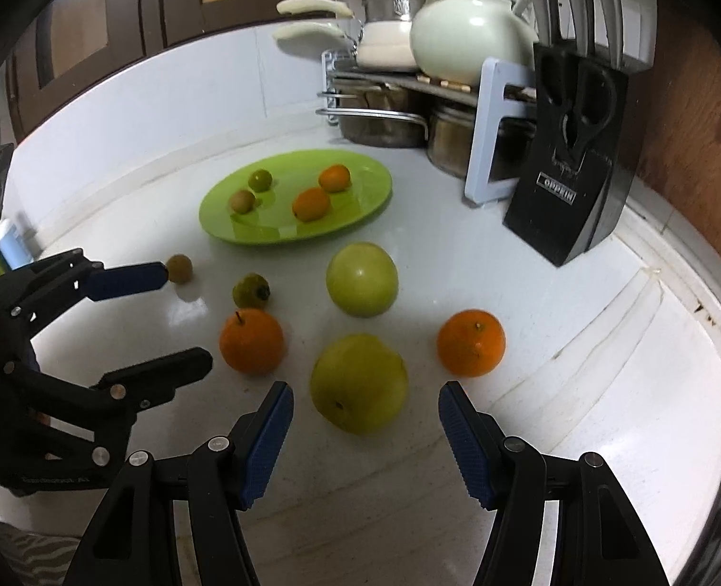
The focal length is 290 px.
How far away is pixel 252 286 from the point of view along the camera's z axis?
0.198 metres

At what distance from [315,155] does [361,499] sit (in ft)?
1.309

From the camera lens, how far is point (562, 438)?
0.444 feet

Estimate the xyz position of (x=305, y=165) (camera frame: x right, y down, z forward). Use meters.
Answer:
(-0.076, -0.177, 0.375)

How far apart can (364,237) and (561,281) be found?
0.192 meters

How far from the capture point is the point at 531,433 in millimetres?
141

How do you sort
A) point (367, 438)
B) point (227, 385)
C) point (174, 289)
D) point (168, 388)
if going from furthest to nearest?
point (174, 289), point (227, 385), point (367, 438), point (168, 388)

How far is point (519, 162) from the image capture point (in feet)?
1.035

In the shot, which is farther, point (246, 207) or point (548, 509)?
point (246, 207)

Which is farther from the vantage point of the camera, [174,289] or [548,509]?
[174,289]

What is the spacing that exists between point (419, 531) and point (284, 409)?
9.7cm

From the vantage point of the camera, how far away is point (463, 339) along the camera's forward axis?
0.154 meters

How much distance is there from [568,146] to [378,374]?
242 millimetres

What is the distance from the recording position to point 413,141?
0.426 meters

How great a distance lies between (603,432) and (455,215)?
24.9 cm

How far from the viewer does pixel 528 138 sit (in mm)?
278

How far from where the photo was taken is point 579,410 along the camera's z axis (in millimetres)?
146

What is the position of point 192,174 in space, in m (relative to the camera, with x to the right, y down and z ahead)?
(-0.298, -0.213, 0.429)

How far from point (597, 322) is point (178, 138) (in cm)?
68.7

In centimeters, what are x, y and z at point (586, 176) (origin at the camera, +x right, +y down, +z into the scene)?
(19.0, -10.2, 18.0)

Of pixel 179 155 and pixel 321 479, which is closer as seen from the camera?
pixel 321 479

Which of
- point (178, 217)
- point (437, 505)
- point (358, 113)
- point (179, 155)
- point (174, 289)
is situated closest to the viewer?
point (437, 505)

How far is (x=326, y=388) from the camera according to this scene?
13.2 cm
